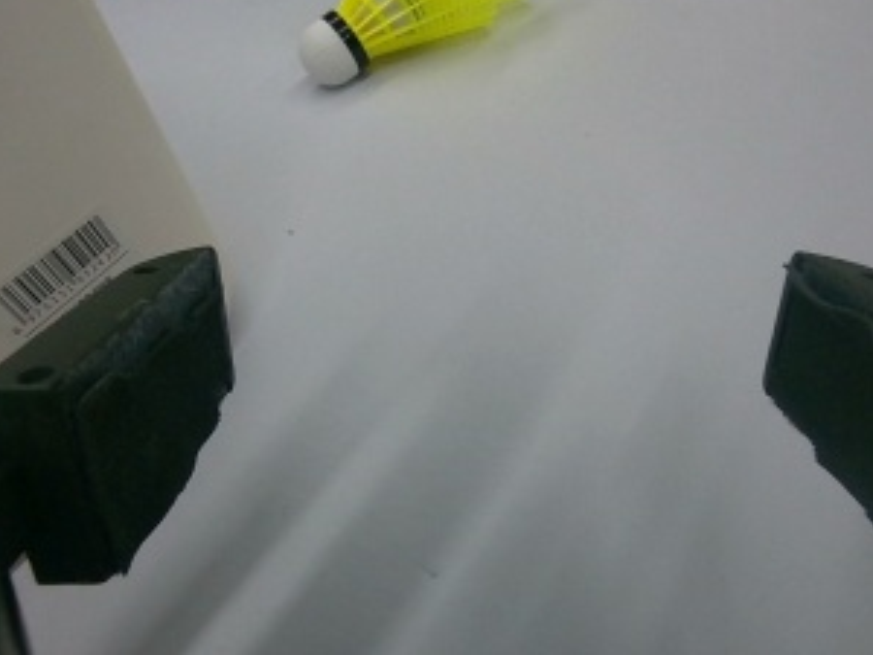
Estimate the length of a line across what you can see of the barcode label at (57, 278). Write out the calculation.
True size ≈ 2.6 cm
Edge pixels: (4, 318), (116, 235)
Size in the image = √((116 − 4)² + (318 − 235)²) = 139 px
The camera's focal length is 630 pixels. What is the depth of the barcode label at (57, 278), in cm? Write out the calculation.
Distance = focal length × true size / size in the image = 630 × 2.6 / 139 = 11.8 cm
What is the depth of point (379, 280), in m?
0.193
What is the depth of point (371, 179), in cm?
22.9
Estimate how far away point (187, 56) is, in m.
0.322
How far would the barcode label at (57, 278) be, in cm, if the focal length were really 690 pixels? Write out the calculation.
Distance = focal length × true size / size in the image = 690 × 2.6 / 139 = 12.9 cm
